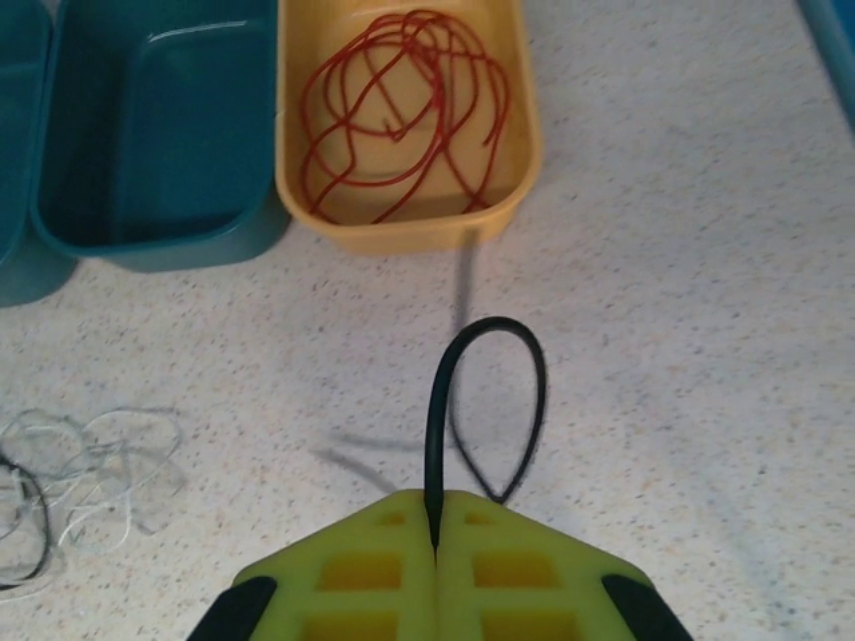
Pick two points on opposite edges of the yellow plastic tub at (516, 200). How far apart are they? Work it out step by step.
True span ≈ 16.5 cm
Edge pixels: (277, 127), (540, 127)
Span in the image = 540 − 277 = 263 px
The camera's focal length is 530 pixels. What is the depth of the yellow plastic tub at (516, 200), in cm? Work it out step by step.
Distance from the camera = focal length × true span ÷ span in the image = 530 × 16.5 ÷ 263 = 33.3 cm
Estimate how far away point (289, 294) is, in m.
0.373
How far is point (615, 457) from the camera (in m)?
0.323
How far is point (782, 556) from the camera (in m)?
0.300
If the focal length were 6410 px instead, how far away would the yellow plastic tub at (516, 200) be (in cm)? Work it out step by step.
Distance from the camera = focal length × true span ÷ span in the image = 6410 × 16.5 ÷ 263 = 402.1 cm
